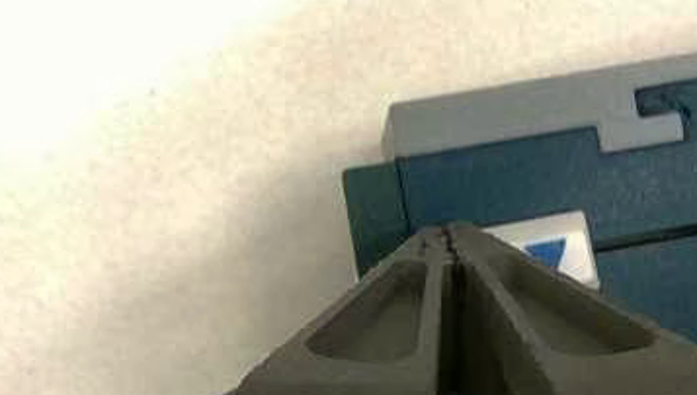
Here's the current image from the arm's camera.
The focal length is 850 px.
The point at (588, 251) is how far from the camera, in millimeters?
Around 152 mm

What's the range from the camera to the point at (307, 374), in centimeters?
Around 8.5 cm

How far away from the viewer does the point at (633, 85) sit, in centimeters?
Around 15.4 cm

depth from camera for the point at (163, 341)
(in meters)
Around 0.241 m

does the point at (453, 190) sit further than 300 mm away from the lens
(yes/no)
No

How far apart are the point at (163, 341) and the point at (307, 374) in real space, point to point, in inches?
Around 6.5 in

